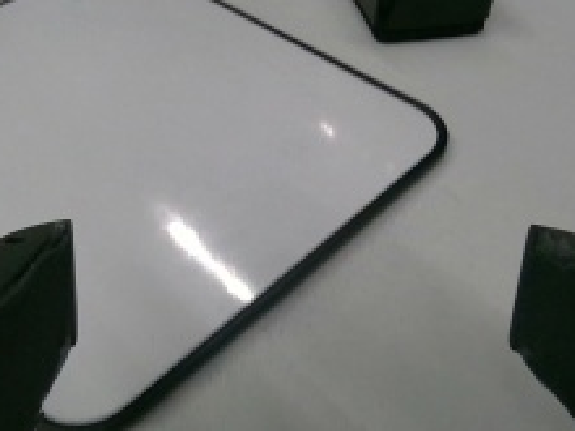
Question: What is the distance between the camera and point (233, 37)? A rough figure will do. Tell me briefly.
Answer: That's 24 centimetres.

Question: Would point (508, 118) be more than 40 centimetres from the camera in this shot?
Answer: no

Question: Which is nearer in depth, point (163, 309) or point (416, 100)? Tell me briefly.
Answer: That would be point (163, 309).

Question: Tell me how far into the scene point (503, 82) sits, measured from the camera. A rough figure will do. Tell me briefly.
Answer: Somewhere near 23 centimetres.

